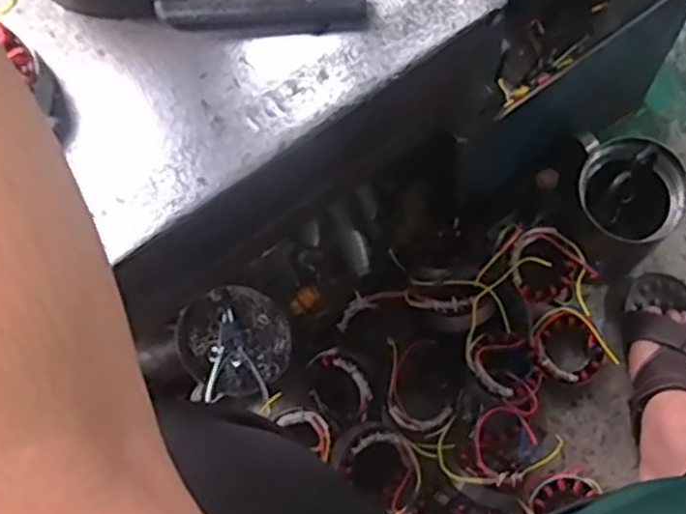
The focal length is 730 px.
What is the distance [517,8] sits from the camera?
681mm

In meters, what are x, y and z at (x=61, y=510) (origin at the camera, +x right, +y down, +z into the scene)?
(-0.066, 0.061, 0.180)

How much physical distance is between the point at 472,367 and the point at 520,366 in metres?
0.06

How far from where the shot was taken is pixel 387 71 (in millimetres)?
520

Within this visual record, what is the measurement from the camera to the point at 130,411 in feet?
0.73

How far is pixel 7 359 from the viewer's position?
0.18m

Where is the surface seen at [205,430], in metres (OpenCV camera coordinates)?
(-0.084, 0.108, 0.459)

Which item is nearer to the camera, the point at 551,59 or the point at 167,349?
the point at 551,59

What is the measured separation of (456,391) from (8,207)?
70.1 cm

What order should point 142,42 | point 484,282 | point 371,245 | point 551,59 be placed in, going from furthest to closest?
point 371,245 → point 484,282 → point 551,59 → point 142,42

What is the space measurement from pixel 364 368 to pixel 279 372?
0.10 meters

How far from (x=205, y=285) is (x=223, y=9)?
43.8 centimetres

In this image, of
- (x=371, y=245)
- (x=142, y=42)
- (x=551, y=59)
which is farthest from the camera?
(x=371, y=245)

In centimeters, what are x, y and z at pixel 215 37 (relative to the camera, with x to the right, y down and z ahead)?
(-8.5, -15.0, 54.0)

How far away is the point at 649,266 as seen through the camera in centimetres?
91.6

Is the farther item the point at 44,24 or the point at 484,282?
the point at 484,282

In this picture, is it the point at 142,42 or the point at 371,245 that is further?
the point at 371,245

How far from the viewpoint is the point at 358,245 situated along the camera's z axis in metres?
0.90

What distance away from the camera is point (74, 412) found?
0.640 ft

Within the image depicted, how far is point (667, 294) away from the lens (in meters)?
0.87

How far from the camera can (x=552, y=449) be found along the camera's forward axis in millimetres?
854

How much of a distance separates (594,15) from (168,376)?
59.8 centimetres

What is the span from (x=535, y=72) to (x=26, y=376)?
2.085ft
